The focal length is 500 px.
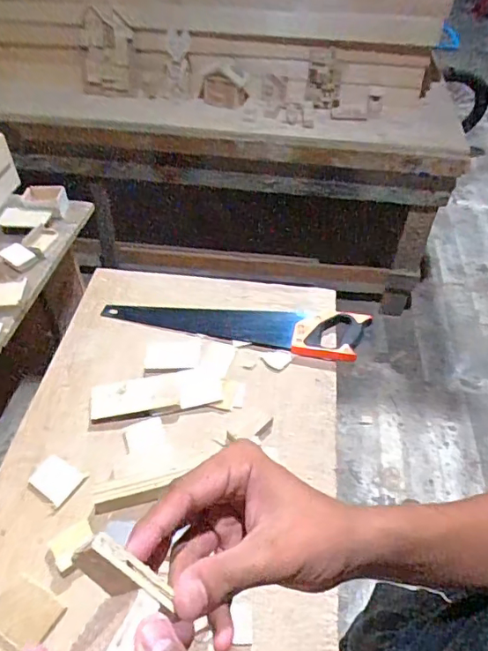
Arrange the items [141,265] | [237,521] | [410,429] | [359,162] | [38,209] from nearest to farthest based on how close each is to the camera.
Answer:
[237,521]
[38,209]
[359,162]
[410,429]
[141,265]

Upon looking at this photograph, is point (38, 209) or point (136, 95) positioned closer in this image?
point (38, 209)

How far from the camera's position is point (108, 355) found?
90.8cm

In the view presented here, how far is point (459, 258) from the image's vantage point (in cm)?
222.4

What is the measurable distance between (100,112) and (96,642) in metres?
1.802

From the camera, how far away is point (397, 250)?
184.0 centimetres

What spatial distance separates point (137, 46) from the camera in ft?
4.781

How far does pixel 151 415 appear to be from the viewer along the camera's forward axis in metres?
0.827

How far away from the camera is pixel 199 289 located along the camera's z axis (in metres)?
1.037

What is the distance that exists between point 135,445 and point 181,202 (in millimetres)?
1175

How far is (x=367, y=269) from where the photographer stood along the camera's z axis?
6.378ft

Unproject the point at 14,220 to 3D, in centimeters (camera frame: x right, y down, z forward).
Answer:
(-50.8, -23.3, 110.5)

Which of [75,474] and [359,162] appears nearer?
[75,474]

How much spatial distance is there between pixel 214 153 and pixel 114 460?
1.098m

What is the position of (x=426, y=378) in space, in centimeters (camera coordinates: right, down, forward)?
(67.4, 19.7, 184.0)

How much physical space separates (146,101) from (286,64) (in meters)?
0.468

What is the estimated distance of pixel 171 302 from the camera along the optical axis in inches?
40.01

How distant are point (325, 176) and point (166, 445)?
1.080 m

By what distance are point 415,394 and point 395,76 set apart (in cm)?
106.2

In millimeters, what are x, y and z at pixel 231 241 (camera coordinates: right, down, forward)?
(-50, -329, 1949)

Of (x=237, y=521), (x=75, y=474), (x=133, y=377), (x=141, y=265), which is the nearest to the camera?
(x=237, y=521)

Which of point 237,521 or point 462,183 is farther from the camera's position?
point 462,183

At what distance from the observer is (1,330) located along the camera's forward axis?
3.002ft
